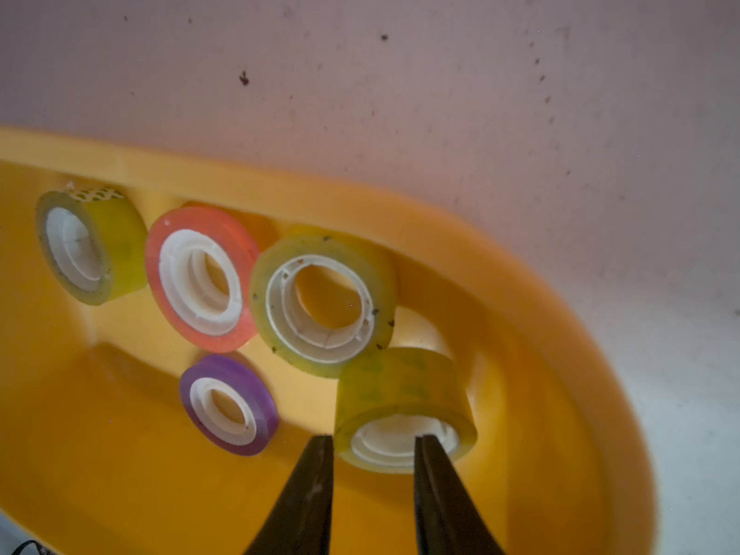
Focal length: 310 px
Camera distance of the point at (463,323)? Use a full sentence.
The point at (463,323) sits 0.108m from the camera.
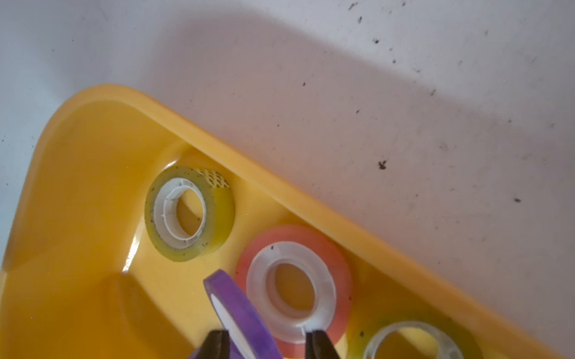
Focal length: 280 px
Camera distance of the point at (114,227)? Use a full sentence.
The point at (114,227) sits 0.170m from the camera.
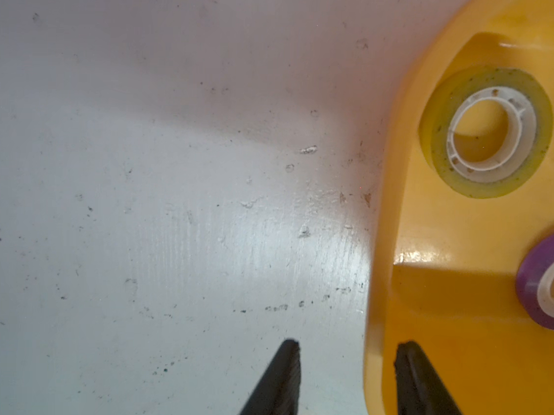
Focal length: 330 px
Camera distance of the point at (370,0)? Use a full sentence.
The point at (370,0) sits 0.117m from the camera.
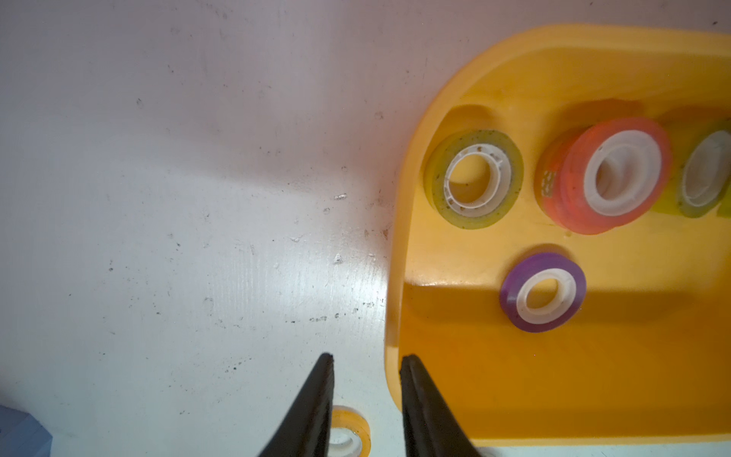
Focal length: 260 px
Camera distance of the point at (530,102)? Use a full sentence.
The point at (530,102) sits 0.137m from the camera.
